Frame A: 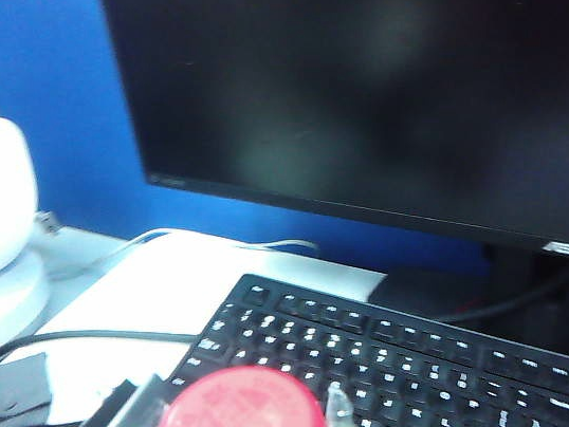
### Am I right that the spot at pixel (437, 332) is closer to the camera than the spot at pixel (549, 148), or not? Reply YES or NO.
NO

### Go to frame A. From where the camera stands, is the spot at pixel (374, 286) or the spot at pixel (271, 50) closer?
The spot at pixel (271, 50)

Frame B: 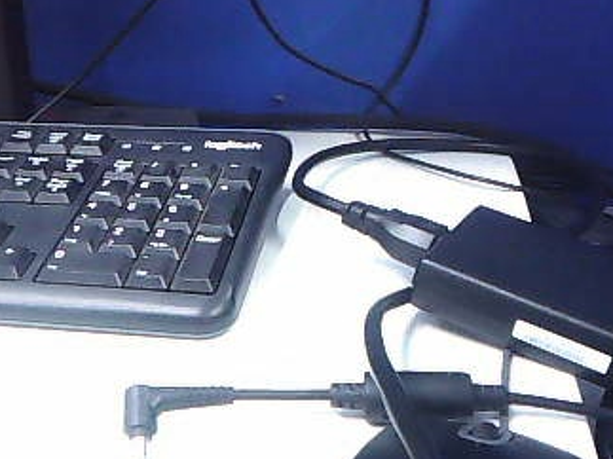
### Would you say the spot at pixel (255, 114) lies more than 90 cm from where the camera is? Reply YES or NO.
NO

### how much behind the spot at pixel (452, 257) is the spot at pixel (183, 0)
About 20.6 cm

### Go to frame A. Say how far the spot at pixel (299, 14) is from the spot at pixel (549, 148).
About 15.4 cm

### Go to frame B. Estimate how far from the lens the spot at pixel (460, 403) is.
About 28.4 cm

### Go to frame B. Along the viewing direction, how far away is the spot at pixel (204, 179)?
About 40.6 cm

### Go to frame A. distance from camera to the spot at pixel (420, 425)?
About 30.7 cm

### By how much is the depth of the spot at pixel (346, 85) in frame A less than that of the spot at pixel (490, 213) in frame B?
9.5 cm

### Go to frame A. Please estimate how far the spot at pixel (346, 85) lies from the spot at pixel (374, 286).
About 24.6 cm

